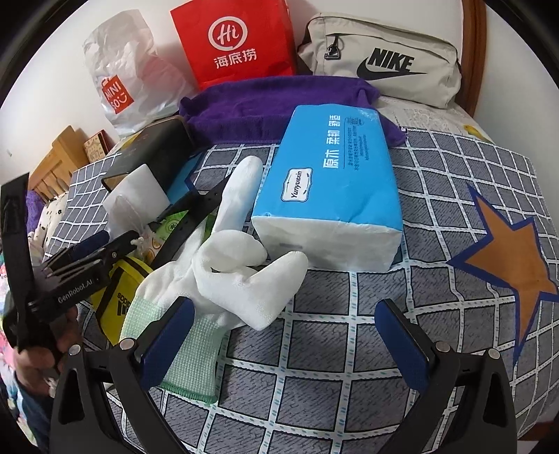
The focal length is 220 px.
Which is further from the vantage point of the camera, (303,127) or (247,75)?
(247,75)

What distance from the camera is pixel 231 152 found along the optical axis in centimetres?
25.4

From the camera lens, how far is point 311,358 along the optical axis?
12.1 cm

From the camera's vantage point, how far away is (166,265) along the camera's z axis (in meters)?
0.132

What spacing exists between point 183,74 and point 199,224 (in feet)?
1.566

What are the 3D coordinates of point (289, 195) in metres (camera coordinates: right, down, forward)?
(0.003, -0.024, 0.121)

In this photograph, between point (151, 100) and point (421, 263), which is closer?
point (421, 263)

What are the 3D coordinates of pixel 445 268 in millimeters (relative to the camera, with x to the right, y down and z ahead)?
(124, 24, 130)

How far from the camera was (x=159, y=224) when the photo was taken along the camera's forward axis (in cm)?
17.4

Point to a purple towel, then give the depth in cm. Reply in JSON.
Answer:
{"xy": [280, 101], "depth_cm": 32.4}

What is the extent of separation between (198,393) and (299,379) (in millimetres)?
66

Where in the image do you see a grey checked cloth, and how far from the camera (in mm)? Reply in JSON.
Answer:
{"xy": [437, 217], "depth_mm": 162}

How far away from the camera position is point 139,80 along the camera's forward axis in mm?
284

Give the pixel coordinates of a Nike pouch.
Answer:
(381, 59)

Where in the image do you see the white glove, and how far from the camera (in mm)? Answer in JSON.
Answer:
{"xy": [241, 258], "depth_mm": 119}

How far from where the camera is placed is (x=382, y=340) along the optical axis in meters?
0.116

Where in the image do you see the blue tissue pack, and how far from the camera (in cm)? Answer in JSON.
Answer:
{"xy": [332, 178], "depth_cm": 12.2}

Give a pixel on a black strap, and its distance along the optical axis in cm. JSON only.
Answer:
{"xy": [190, 217], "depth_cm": 15.4}

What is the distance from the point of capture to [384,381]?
96 mm

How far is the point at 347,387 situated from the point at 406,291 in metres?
0.075

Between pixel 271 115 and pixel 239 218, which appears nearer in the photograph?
pixel 239 218

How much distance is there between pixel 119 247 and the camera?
0.488ft

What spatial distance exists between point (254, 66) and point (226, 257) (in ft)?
1.425
